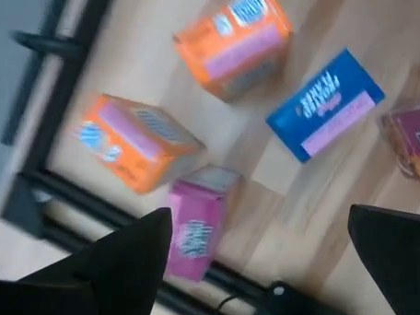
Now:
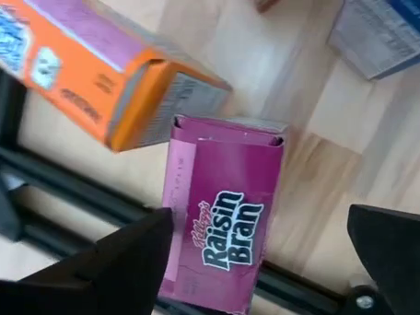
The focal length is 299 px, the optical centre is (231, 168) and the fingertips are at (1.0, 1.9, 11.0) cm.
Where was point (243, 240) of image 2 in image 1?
[202, 243]
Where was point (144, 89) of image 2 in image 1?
[160, 168]
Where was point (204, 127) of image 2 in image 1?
[186, 188]
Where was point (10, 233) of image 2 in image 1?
[36, 234]
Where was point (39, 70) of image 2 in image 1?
[109, 154]
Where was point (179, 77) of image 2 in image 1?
[177, 158]
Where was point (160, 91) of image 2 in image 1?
[168, 168]
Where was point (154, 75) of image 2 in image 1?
[166, 161]
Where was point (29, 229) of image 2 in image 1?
[50, 232]
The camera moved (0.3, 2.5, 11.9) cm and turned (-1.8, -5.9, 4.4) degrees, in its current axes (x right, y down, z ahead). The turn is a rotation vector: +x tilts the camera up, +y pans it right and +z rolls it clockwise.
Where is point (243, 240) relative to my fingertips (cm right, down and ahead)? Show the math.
In image 1: (202, 243)
Lens distortion: small
Without the rotation = (202, 243) rotated by (1.8, 5.9, -4.4) degrees = (238, 234)
Disparity in y = 234 − 240 = -6 px, too small to triangulate
Estimated depth ≈ 10.7 cm
Right of the camera = (x − centre x) × depth ÷ focal length = (243 − 231) × 10.7 ÷ 299 = 0.4 cm
Down from the camera = (y − centre y) × depth ÷ focal length = (240 − 168) × 10.7 ÷ 299 = 2.6 cm
From the fingertips = (right, down, depth) − fingertips = (0.4, 2.6, 10.7) − (1.0, 1.9, 11.0) = (-0.6, 0.7, -0.3) cm
Between the fingers? yes
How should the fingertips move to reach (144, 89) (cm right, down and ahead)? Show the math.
In image 1: (160, 168)
Lens distortion: small
Without the rotation = (160, 168) rotated by (1.8, 5.9, -4.4) degrees = (192, 163)
Disparity in y = 163 − 89 = 74 px
Pixels from centre = 163 − 168 = -5 px
Depth = (focal length × move down − pixels from centre × move ahead) ÷ disparity = (299 × 2.5 − (-5) × 11.9) ÷ 74 = (747.5 − (-59.5)) ÷ 74 = 807 ÷ 74 = 10.9 cm
Right of the camera = (x − centre x) × depth ÷ focal length = (144 − 231) × 10.9 ÷ 299 = -3.2 cm
Down from the camera = (y − centre y) × depth ÷ focal length = (89 − 168) × 10.9 ÷ 299 = -2.9 cm
From the fingertips = (right, down, depth) − fingertips = (-3.2, -2.9, 10.9) − (1.0, 1.9, 11.0) = (-4.2, -4.8, -0.1) cm
Between the fingers? no
